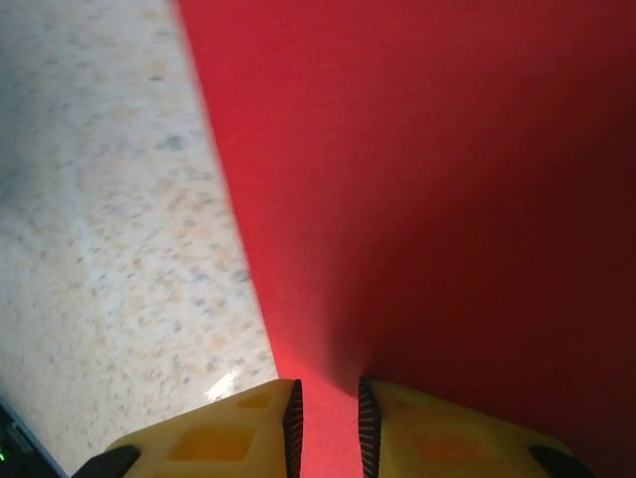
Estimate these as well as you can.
the point at x=309, y=408 distance from lens	10.8 centimetres.
the point at x=249, y=418 z-depth	7.1 centimetres.
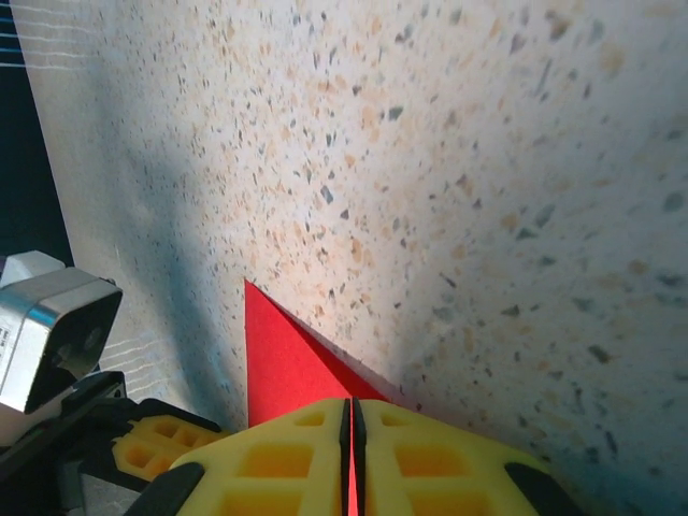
the point at x=295, y=85 distance from lens	10.1 centimetres.
the point at x=117, y=333 z-depth	41.8 centimetres.
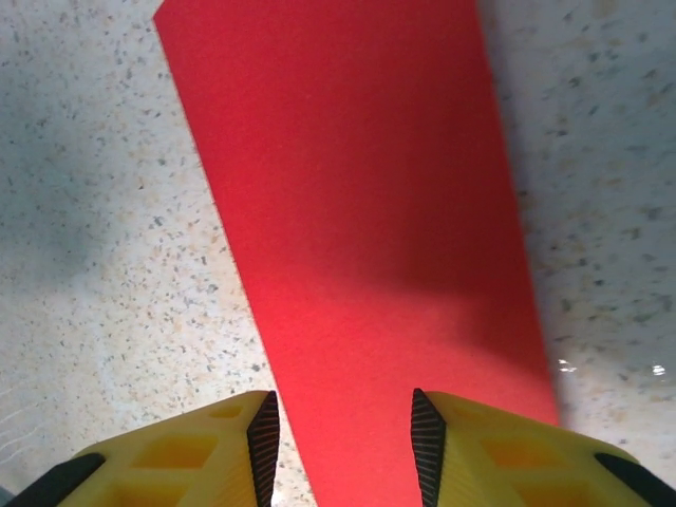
the point at x=322, y=317 distance from lens	14.1 centimetres.
the point at x=589, y=266 z-depth	9.4 centimetres.
